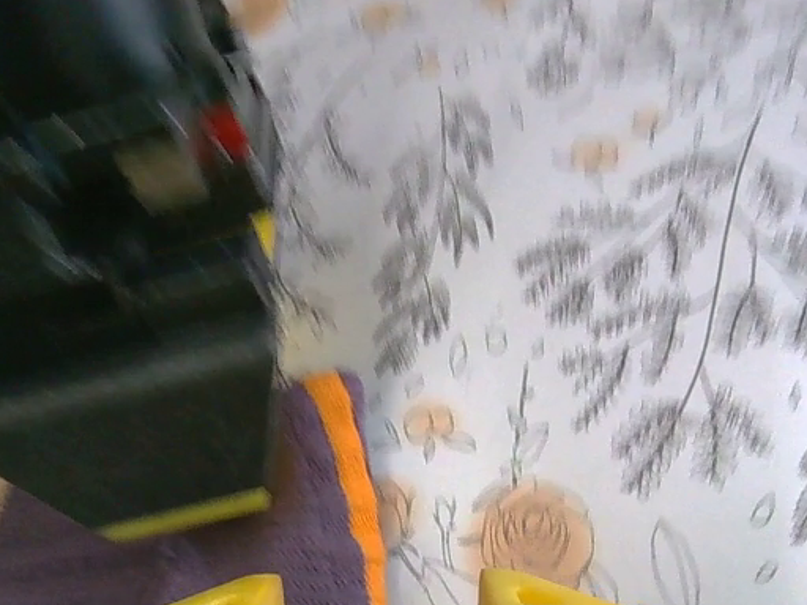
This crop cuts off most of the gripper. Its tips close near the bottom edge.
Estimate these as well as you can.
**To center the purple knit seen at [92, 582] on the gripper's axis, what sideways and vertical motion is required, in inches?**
left: 2.9; down: 1.9

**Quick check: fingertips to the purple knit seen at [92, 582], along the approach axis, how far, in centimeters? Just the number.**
5.2

